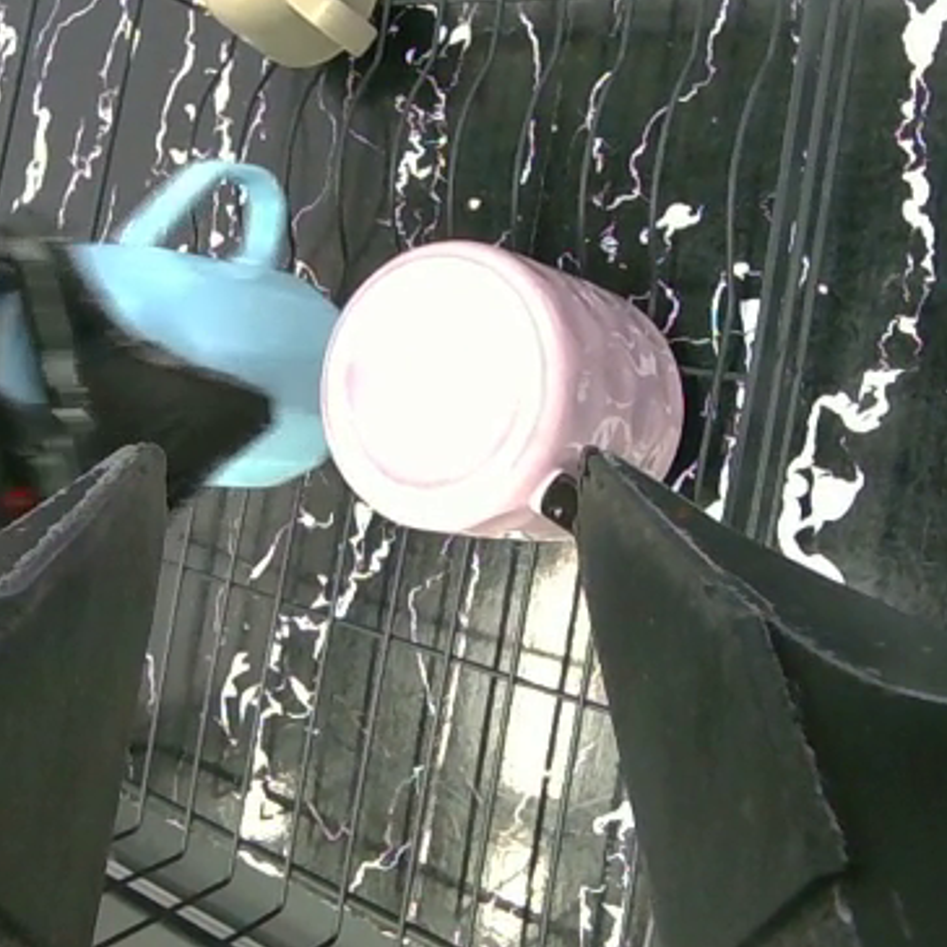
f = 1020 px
Q: Going sideways from the left border of the picture to the pink cup at (498, 388), would the path cross the blue cup at (196, 305)'s horizontal position?
A: yes
Q: Rotate the picture so its left edge becomes the top. Is the pink cup at (498, 388) now below or above the blue cup at (196, 305)?
A: below
